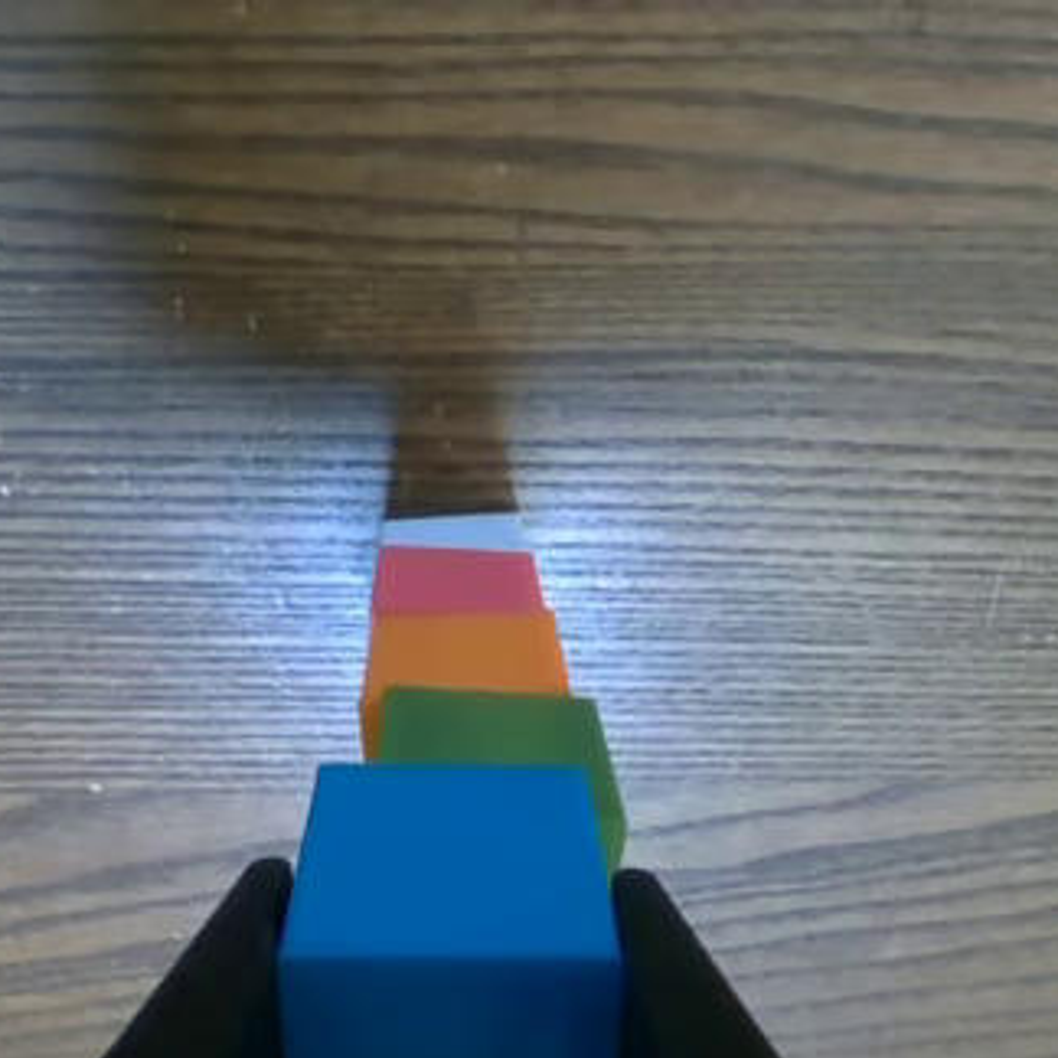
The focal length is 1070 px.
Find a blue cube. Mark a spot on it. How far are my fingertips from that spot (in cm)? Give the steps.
Where the fingertips would meet: at (449, 927), depth ≈ 9.9 cm
Blue cube: at (445, 961), depth ≈ 7.8 cm
Forward = object depth - fingertip depth = 7.8 - 9.9 = -2.1 cm
Right of the fingertips ≈ 0.0 cm
Down from the fingertips ≈ -0.4 cm
Total distance = √(forward² + right² + down²) = √((-2.1)² + 0.0² + (-0.4)²) = 2.1 cm
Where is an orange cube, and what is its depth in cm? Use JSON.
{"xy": [497, 654], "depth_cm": 14.0}
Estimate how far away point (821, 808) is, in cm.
22.9
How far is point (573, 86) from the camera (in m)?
0.175
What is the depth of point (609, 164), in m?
0.179
